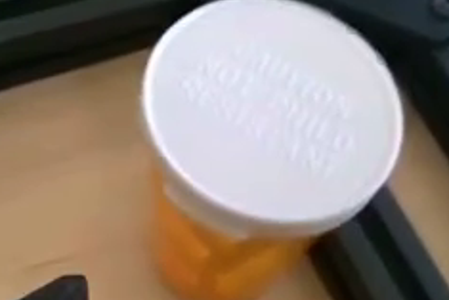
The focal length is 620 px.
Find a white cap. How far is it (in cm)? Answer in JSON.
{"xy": [272, 107], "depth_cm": 10.4}
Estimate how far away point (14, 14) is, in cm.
16.5
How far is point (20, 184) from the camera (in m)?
0.162
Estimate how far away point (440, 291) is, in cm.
14.5
